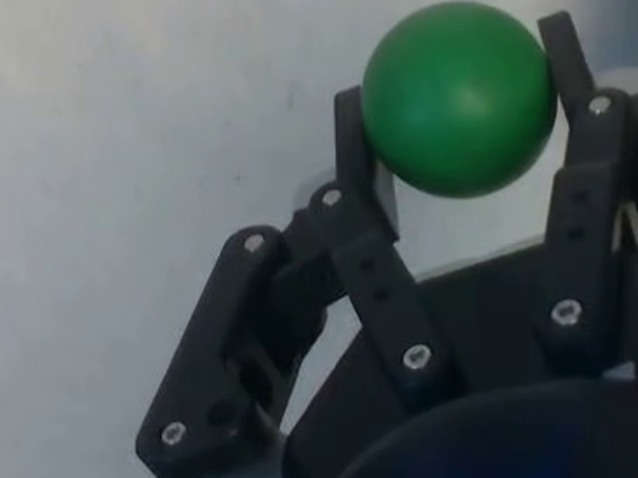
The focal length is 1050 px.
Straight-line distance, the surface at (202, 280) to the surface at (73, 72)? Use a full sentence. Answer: From the surface at (202, 280) to the surface at (73, 72) it is 10.9 cm.
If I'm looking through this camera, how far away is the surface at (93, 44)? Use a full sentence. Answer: Relative to the camera, the surface at (93, 44) sits at a depth of 41.0 cm.
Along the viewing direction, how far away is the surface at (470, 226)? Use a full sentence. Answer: In this image, the depth of the surface at (470, 226) is roughly 44.3 cm.
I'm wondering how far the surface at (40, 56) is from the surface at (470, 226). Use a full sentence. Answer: The actual distance between the surface at (470, 226) and the surface at (40, 56) is close to 18.6 cm.
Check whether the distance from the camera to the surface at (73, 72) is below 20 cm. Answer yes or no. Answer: No.
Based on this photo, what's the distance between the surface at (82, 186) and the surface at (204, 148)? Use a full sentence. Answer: The estimated distance from the surface at (204, 148) to the surface at (82, 186) is 5.7 cm.
